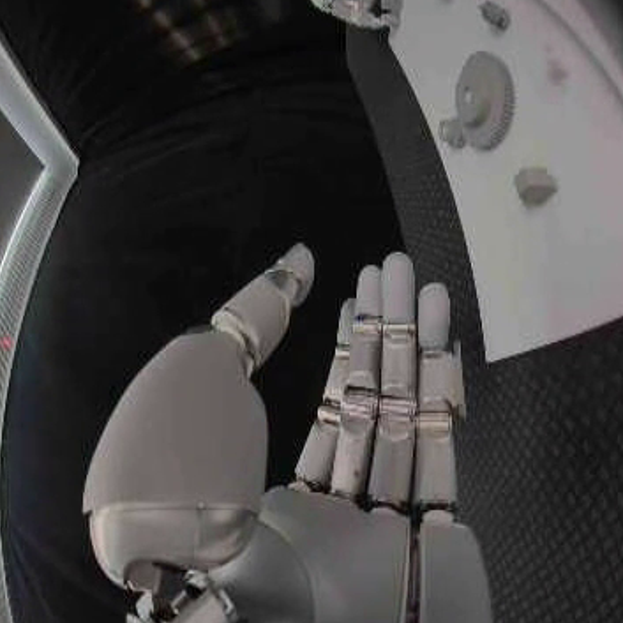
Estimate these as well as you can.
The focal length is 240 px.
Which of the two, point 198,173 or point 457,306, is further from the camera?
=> point 198,173
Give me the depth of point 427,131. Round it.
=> 9 in
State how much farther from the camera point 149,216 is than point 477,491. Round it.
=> 28 in
